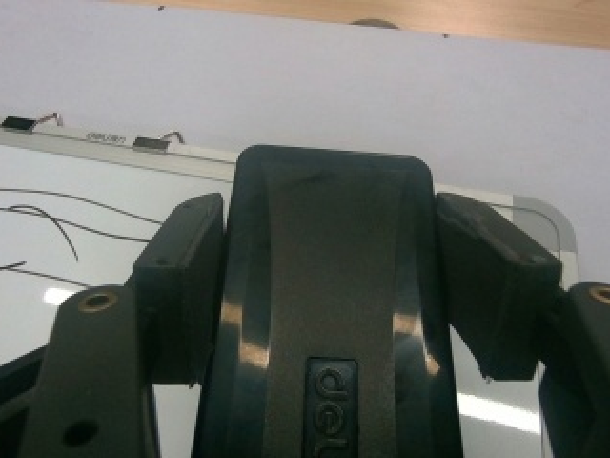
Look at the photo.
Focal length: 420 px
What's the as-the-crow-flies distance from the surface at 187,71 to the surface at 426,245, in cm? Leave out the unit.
22.2

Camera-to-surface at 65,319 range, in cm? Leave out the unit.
6.4

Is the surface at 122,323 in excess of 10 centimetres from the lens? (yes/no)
no

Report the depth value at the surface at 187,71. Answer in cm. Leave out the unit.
25.9

